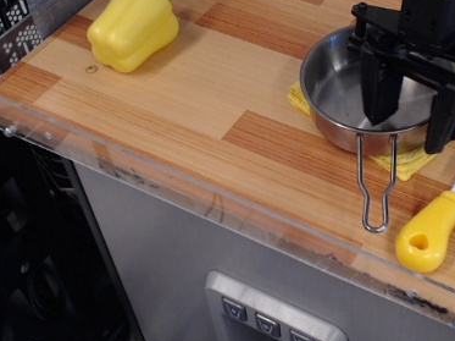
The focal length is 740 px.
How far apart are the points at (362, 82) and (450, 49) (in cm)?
6.1
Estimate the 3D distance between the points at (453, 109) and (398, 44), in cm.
5.9
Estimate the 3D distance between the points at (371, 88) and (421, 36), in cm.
5.1
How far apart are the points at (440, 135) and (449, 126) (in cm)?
0.9
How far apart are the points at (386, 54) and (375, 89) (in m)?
0.02
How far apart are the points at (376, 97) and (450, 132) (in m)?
0.05
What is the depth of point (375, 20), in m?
0.42
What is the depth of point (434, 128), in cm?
41.8
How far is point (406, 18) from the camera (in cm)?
40.3
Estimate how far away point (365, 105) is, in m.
0.45
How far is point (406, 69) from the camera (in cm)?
42.6
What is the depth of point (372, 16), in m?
0.43
